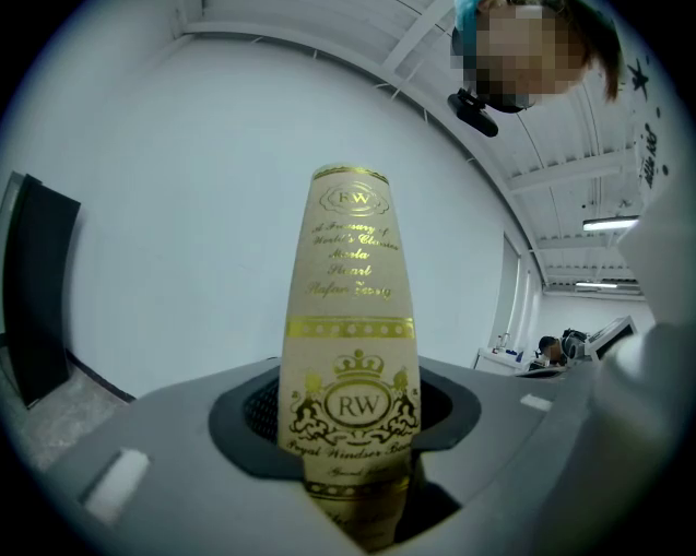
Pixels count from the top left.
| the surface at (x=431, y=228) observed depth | 1.035 metres. |
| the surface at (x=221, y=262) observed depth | 0.594 metres. |
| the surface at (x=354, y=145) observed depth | 0.824 metres. |
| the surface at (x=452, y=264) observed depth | 1.131 metres. |
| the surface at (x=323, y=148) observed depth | 0.754 metres. |
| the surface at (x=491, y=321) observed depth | 1.467 metres. |
